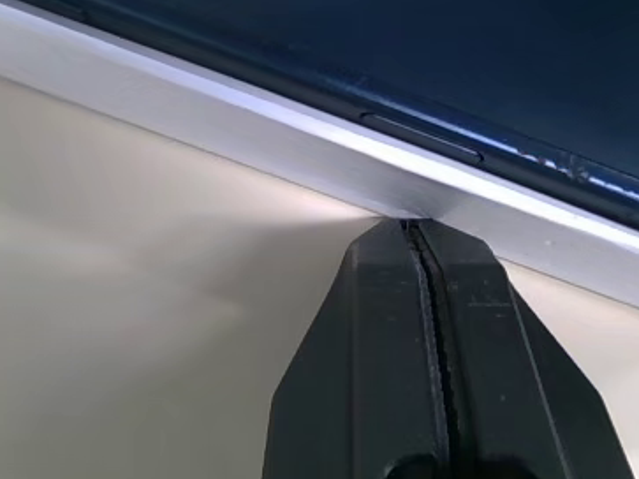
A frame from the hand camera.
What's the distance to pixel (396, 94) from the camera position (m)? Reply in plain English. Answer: The distance between the lens and pixel (396, 94) is 0.087 m.
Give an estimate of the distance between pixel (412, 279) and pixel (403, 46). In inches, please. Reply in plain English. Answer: The estimated distance from pixel (403, 46) to pixel (412, 279) is 1.3 in.
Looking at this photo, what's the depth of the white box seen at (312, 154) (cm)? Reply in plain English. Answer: In this image, the depth of the white box seen at (312, 154) is roughly 9.0 cm.
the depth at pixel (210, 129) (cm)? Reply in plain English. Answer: From the viewpoint of this photo, pixel (210, 129) is 9.3 cm away.
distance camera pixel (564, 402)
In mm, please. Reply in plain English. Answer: The range from the camera to pixel (564, 402) is 63 mm.
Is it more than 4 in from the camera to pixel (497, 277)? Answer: No.
